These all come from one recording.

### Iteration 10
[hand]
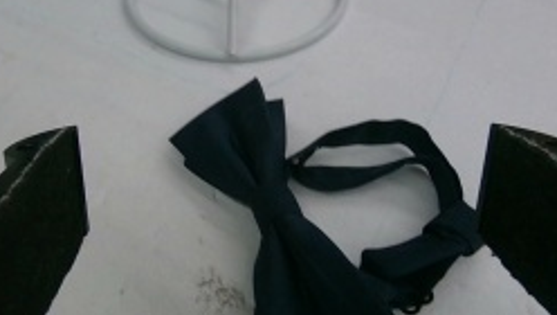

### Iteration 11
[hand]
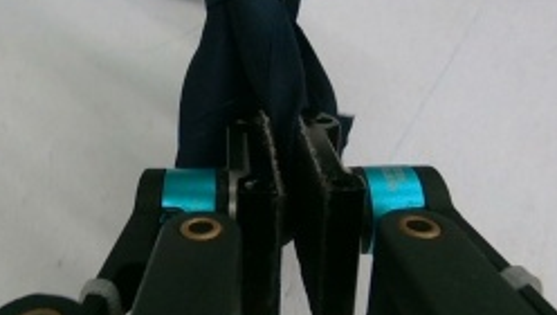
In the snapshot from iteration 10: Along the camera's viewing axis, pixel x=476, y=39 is 276 millimeters out.

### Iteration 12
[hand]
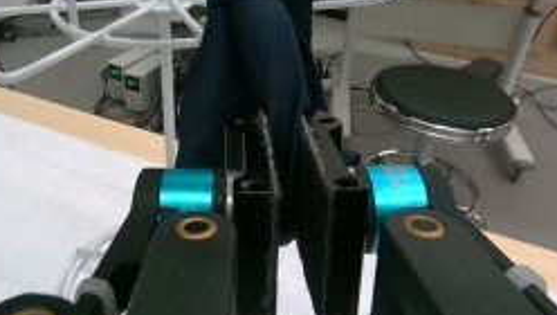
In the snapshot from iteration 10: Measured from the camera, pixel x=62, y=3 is 282 millimeters away.
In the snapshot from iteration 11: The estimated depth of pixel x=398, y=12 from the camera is 237 millimeters.

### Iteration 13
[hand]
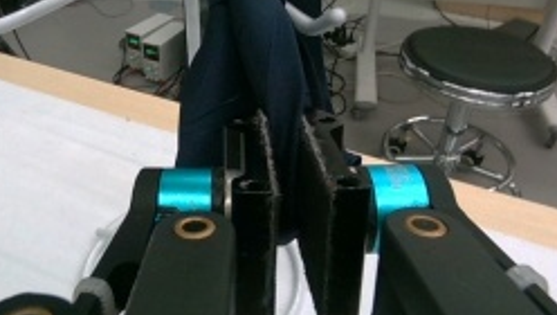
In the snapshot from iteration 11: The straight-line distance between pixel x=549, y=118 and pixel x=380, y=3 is 89 millimeters.
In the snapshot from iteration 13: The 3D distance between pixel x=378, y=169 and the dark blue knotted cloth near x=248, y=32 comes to 37 millimeters.
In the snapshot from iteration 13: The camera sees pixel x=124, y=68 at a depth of 1741 millimeters.
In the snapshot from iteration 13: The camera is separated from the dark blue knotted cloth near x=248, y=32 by 97 millimeters.
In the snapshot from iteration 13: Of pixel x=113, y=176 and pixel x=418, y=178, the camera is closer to pixel x=418, y=178.
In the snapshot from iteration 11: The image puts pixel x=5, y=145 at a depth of 176 millimeters.
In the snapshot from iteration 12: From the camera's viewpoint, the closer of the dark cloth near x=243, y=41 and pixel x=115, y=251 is pixel x=115, y=251.
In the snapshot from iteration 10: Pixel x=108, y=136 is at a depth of 224 millimeters.
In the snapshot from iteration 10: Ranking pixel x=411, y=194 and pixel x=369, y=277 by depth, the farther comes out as pixel x=411, y=194.
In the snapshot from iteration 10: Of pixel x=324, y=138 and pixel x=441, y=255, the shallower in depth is pixel x=441, y=255.
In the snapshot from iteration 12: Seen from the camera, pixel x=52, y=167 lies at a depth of 419 millimeters.
